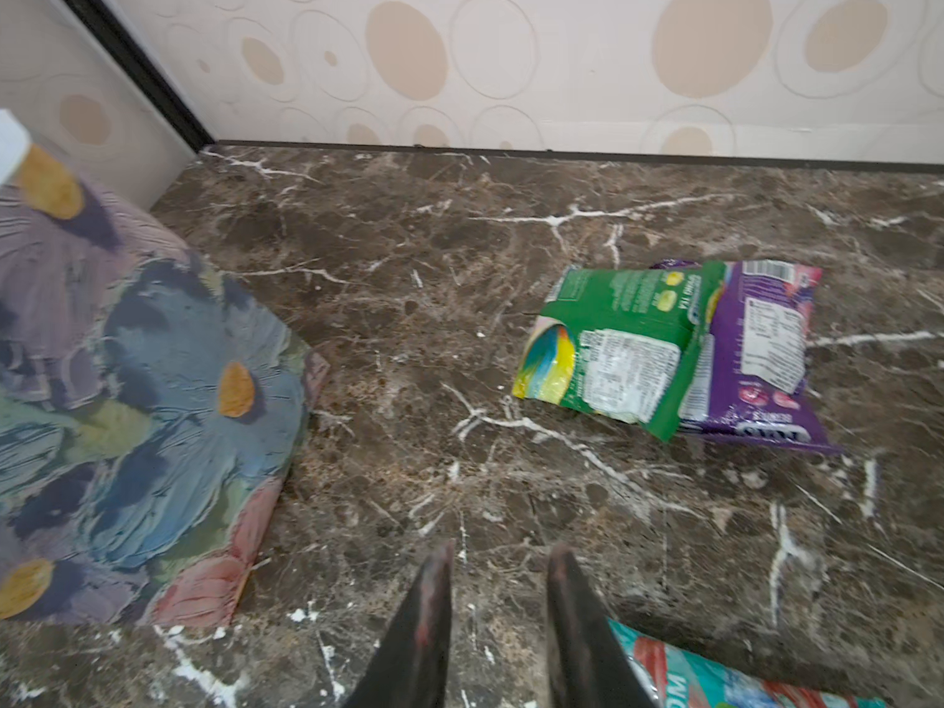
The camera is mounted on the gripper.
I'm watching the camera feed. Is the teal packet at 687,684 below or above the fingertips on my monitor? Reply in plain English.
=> The teal packet at 687,684 appears below the fingertips in the image.
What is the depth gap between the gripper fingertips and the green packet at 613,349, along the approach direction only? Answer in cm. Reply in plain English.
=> The fingertips would draw level with the green packet at 613,349 after a forward move of 21.4 cm.
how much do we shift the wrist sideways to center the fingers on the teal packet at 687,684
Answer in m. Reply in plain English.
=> To line the gripper up with the teal packet at 687,684, it needs to move 0.107 m to the right.
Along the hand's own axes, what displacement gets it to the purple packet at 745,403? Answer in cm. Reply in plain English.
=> The TCP reaches the purple packet at 745,403 after a tool-frame translation of 17.6 cm to the right, 8.5 cm down and 17.7 cm forward.
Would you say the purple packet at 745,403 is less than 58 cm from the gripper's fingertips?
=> Yes
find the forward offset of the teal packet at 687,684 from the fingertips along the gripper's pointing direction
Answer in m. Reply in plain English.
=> Along the gripper's pointing direction, the teal packet at 687,684 lies ahead of the fingertips by 0.063 m.
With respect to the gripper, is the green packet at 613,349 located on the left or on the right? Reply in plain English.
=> Relative to my fingers, the green packet at 613,349 is on my right.
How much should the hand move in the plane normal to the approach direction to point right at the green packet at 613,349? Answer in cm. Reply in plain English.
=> The alignment correction needed for the green packet at 613,349 in gripper coordinates is 9.0 cm to the right and 6.4 cm down.
